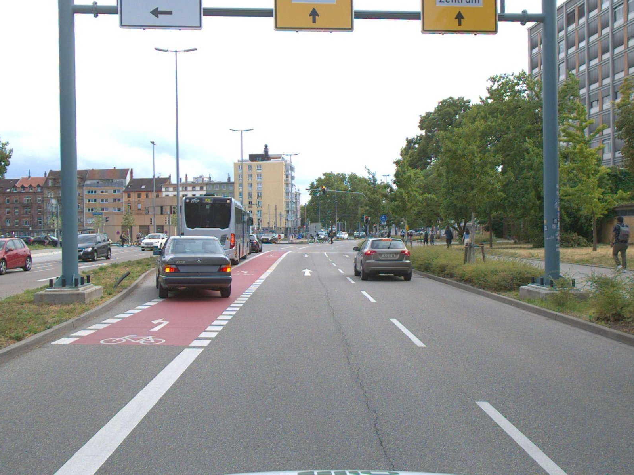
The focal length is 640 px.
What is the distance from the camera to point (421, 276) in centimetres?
2414

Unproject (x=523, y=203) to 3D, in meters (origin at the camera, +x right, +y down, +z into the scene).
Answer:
(13.62, -2.14, 42.20)

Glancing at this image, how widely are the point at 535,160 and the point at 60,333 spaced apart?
3563 centimetres

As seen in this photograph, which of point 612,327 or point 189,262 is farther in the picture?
point 189,262

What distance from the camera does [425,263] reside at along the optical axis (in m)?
25.6

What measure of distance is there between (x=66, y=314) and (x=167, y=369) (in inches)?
175

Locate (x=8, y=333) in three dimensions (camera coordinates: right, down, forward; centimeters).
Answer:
(-444, 131, 920)

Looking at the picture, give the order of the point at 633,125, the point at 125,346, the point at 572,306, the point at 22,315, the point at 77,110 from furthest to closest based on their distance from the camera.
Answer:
the point at 633,125, the point at 77,110, the point at 572,306, the point at 22,315, the point at 125,346

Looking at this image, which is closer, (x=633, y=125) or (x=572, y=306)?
(x=572, y=306)

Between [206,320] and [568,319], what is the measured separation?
6.45 metres

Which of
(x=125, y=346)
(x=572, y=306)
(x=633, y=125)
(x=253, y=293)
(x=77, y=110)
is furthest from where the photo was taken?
(x=633, y=125)

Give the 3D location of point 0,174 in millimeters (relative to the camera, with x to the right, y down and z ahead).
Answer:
(-25360, -4796, 51095)

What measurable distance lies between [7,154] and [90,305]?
4644cm

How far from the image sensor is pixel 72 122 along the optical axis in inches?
531

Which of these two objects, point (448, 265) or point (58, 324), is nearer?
point (58, 324)

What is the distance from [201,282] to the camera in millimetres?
14196

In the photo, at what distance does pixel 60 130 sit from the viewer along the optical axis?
13333 millimetres

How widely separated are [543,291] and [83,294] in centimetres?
984

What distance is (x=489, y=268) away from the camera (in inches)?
699

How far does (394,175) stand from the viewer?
34.7 metres

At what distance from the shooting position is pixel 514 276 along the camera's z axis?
53.7 ft

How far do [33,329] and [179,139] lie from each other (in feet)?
103

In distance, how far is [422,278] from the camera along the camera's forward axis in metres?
23.0
